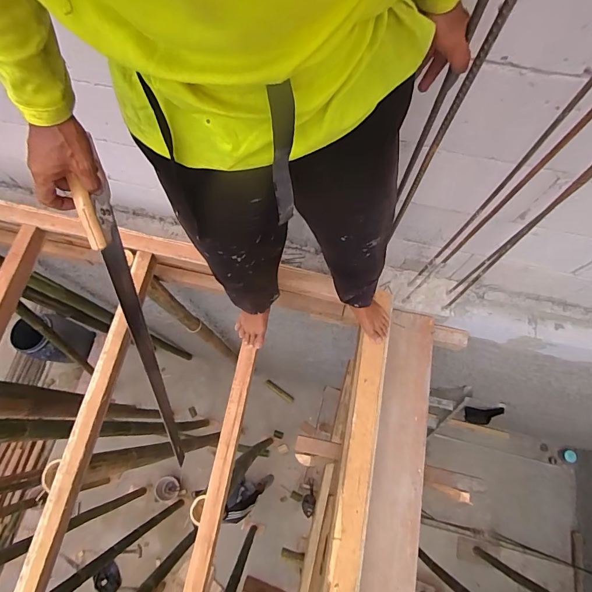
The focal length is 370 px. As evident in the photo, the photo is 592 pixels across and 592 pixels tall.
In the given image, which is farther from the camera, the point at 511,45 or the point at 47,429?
the point at 47,429

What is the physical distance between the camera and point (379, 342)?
3.696 feet

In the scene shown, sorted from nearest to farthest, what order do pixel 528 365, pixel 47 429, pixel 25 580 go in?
pixel 25 580, pixel 47 429, pixel 528 365

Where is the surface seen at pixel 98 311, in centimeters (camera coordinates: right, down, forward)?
(-139.4, 10.9, 259.5)

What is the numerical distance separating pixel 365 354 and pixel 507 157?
2.090 ft

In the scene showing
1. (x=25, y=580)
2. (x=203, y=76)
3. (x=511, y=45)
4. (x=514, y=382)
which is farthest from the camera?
(x=514, y=382)

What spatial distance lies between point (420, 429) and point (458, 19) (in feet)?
3.784

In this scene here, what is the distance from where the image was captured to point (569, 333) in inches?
52.77

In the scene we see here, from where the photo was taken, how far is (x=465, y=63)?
0.474 metres

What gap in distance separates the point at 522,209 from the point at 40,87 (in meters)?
1.000

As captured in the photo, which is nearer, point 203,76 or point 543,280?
point 203,76

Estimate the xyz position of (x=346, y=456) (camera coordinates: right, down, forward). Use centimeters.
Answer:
(14.4, 45.7, 104.6)

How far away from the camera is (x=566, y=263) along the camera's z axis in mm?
1118

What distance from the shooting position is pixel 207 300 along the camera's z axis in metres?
1.936

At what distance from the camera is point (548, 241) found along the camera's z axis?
3.485 feet

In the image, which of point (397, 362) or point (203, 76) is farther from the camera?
point (397, 362)

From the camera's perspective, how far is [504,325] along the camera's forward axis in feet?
4.475

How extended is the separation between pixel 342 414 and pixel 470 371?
2.857 ft

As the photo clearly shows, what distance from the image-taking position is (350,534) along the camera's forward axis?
98.3 cm

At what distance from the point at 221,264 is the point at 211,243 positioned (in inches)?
2.50

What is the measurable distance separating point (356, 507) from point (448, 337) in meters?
0.750

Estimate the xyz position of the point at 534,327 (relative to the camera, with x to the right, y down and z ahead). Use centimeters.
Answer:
(87.3, 11.6, 134.7)

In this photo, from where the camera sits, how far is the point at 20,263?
1.249 m
